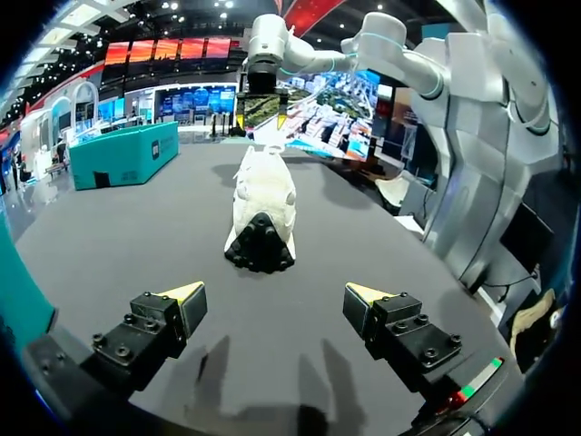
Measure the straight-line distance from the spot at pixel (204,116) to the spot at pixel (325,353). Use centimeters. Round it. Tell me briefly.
The distance is about 683 cm.

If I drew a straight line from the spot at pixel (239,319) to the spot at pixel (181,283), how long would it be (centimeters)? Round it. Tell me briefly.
I'd say 8 cm.

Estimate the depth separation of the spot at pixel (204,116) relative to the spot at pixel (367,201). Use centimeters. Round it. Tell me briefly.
Looks like 489 cm.

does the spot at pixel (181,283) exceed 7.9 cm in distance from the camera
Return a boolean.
True

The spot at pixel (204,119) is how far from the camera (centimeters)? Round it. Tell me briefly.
I'd estimate 540 cm.

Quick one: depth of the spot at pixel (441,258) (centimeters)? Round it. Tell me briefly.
Approximately 49 cm.

